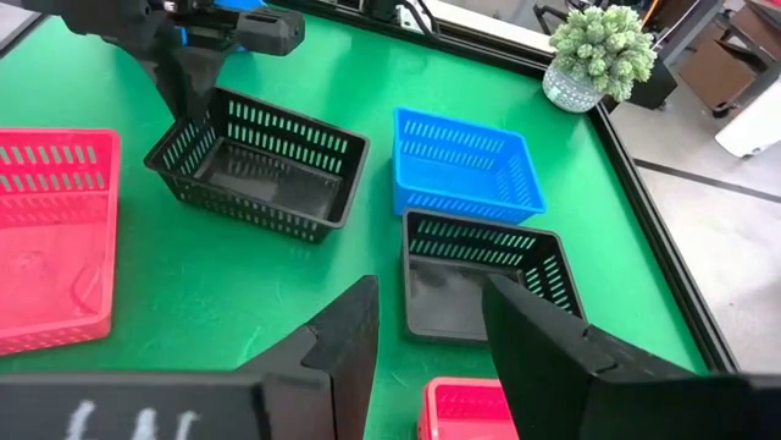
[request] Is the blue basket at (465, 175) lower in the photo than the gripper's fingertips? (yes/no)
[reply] No.
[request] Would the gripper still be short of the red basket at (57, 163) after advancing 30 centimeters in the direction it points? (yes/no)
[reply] No.
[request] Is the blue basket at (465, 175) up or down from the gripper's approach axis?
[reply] down
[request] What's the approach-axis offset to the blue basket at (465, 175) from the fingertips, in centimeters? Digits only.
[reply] 34.2
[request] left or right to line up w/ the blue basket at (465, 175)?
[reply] right
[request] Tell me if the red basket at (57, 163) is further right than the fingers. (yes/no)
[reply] No.
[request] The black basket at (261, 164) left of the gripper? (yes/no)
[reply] Yes.
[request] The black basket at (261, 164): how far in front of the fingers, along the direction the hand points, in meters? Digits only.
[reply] 0.279
